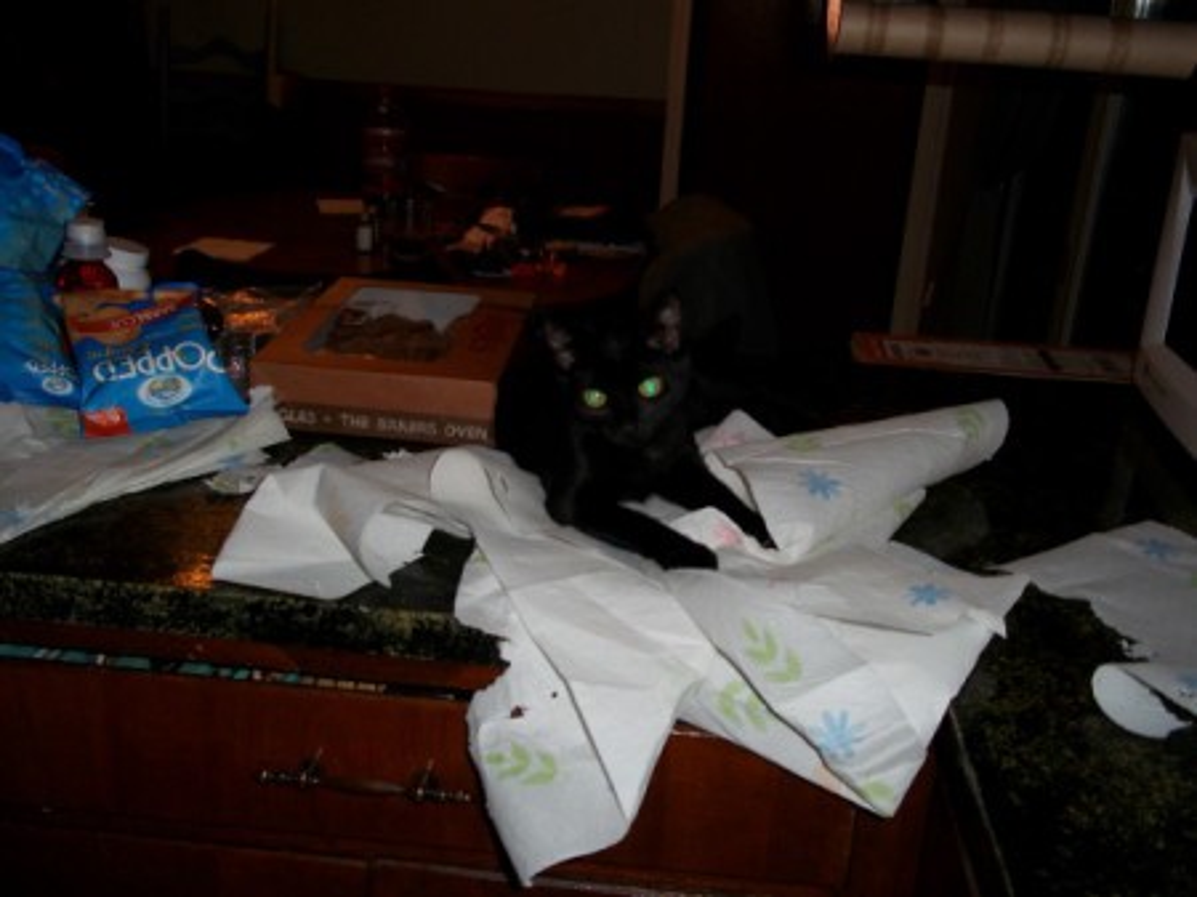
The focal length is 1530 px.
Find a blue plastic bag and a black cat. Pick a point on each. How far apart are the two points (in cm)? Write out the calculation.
Blue plastic bag: at (144, 360), depth ≈ 99.2 cm
Black cat: at (613, 427), depth ≈ 106.0 cm
Gap across the image ≈ 30.7 cm
Depth gap = 106.0 − 99.2 = 6.8 cm
Straight-line distance = √(gap across the image² + depth gap²) = √(30.7² + 6.8²) = 31.4 cm
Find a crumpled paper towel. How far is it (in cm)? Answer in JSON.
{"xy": [676, 634], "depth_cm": 83.7}
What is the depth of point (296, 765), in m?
0.89
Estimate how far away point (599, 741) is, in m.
0.80
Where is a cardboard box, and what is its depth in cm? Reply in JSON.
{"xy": [395, 360], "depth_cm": 105.6}
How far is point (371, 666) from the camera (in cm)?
86.0
